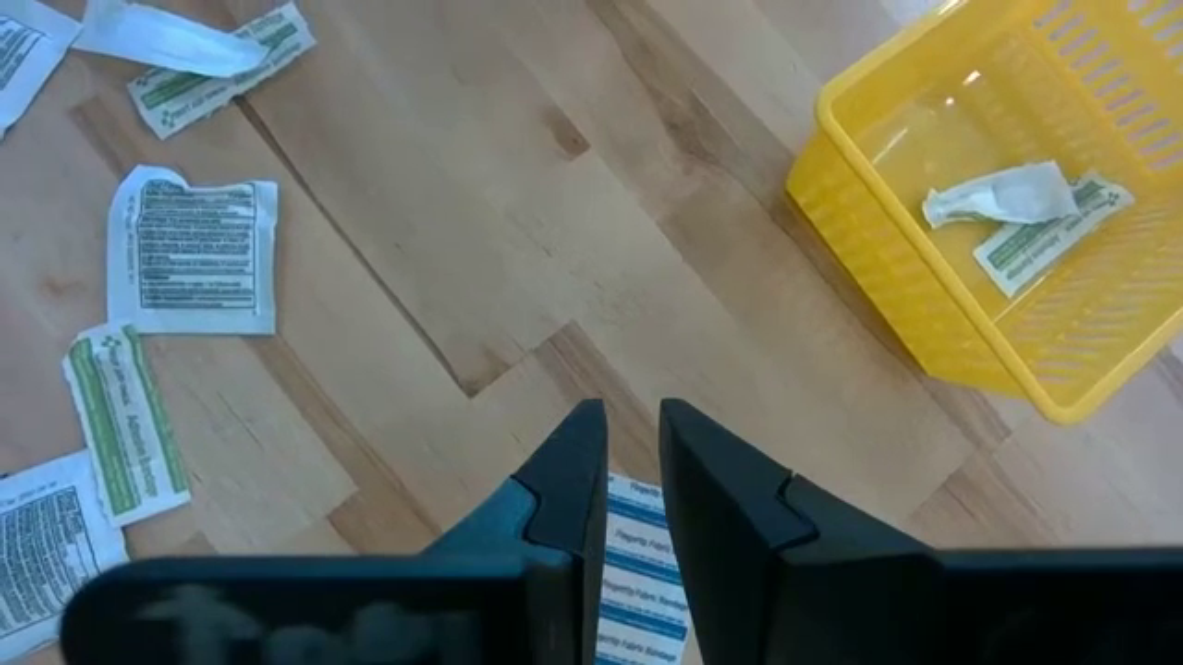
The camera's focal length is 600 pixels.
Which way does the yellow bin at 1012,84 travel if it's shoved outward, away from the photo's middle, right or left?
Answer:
right
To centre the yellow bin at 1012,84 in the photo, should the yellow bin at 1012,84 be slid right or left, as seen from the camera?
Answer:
left
